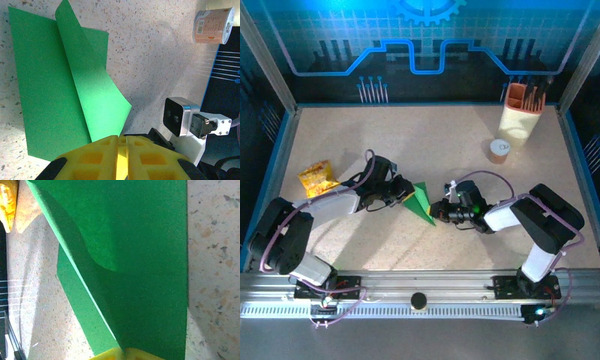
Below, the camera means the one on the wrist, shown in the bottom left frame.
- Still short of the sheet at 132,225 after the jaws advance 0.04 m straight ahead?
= No
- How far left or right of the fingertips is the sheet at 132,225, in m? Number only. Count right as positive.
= 0.003
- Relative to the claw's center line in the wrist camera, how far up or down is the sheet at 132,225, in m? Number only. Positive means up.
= 0.051
